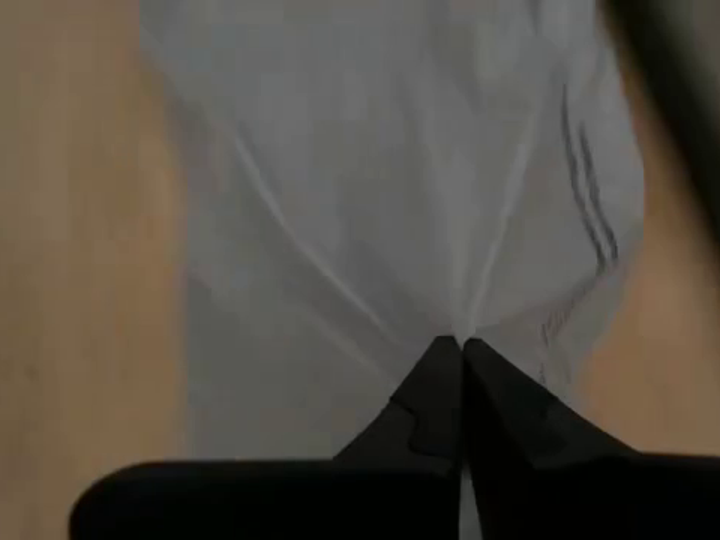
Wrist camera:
- closest between the spot at x=579, y=245 and the spot at x=392, y=42: The spot at x=579, y=245.
- closest between the spot at x=75, y=483 and the spot at x=251, y=53: The spot at x=75, y=483.
- the spot at x=233, y=218 observed depth: 30 cm.
- the spot at x=633, y=129 range from camera: 31 cm.
- the spot at x=75, y=483 / the spot at x=233, y=218 distance: 16 cm.
- sensor-to-spot at x=276, y=410 distance: 27 cm.
